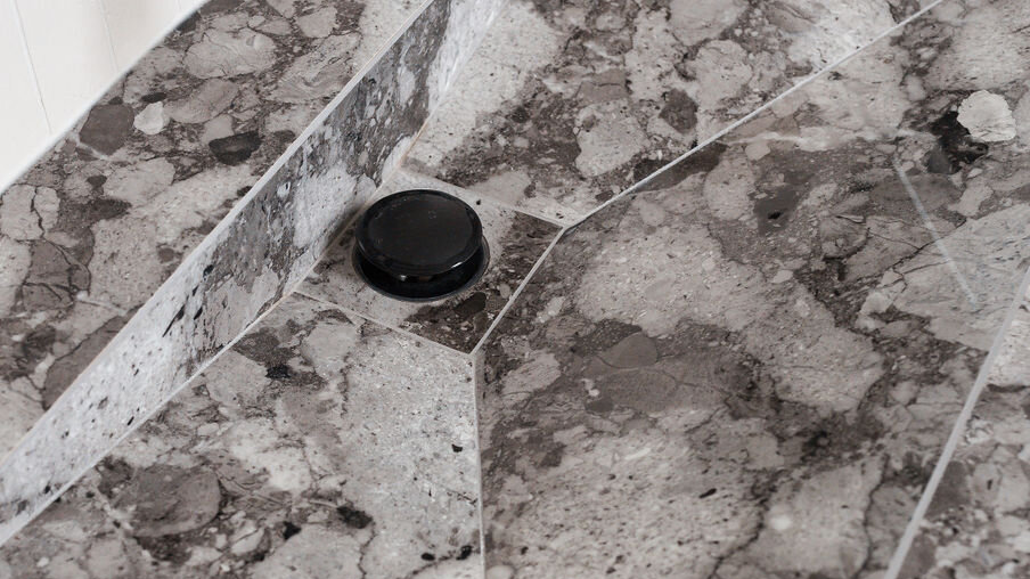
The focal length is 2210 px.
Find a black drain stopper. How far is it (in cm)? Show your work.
Location: (421, 245)
Edges: (354, 243), (485, 246)
Size in pixels = √((485 - 354)² + (246 - 243)²) = 131 px
Real size ≈ 6.5 cm
Depth = focal length × real size / size in pixels = 2210 × 6.5 / 131 = 109.7 cm
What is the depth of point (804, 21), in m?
1.181
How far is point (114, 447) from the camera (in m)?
1.003
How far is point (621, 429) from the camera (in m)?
1.010
